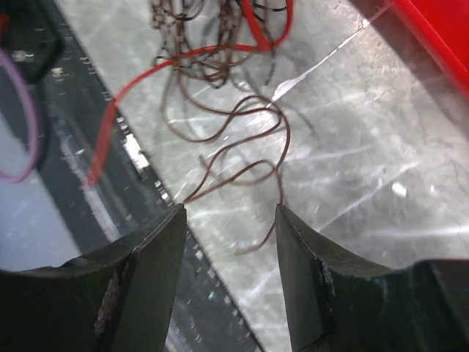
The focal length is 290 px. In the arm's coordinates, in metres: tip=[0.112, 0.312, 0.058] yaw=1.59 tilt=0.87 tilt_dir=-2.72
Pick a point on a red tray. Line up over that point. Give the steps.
Red tray: at (438, 22)
Spot straight below the gripper: (262, 196)
Offset right in the image ≈ 0.089 m
Offset up in the image ≈ 0.081 m
Image right, in the arm's axes = (cos(yaw), sin(yaw)) = (cos(1.59), sin(1.59)) = (-0.019, 1.000)
Image up, in the arm's axes = (-sin(yaw), cos(yaw)) = (-1.000, -0.019)
Move = offset right * image right + offset up * image up = 0.089 * (-0.019, 1.000) + 0.081 * (-1.000, -0.019) = (-0.083, 0.087) m
New position = tip + move = (0.112, 0.312) + (-0.083, 0.087) = (0.029, 0.399) m
Length of the move = sqrt((-0.083)^2 + 0.087^2) = 0.120 m
Lined up to begin with (within 0.02 m)? 0.120 >= 0.02, so no
